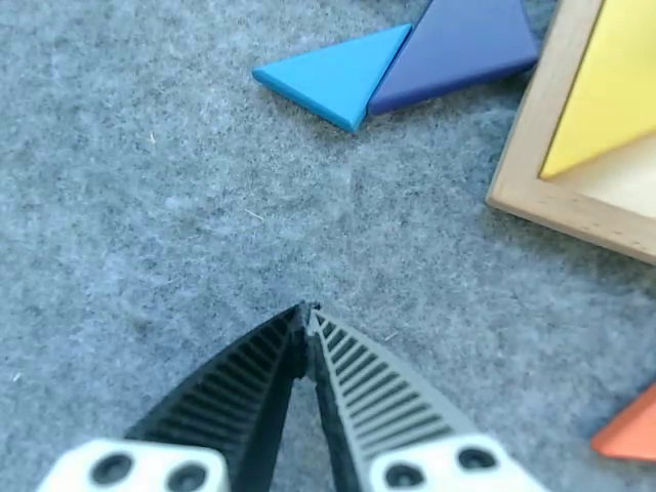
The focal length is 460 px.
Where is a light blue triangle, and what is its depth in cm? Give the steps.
Pixel: (334, 76)
Opposite edges: (331, 46), (355, 129)
Span in the image = sqrt((355 - 331)^2 + (129 - 46)^2) = 86 px
True span ≈ 2.4 cm
Distance = focal length * true span / span in the image = 460 * 2.4 / 86 = 12.8 cm
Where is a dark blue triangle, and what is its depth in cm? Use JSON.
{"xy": [461, 46], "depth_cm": 12.5}
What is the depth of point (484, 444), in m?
0.076
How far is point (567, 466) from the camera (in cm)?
12.2
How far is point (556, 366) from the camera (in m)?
0.124
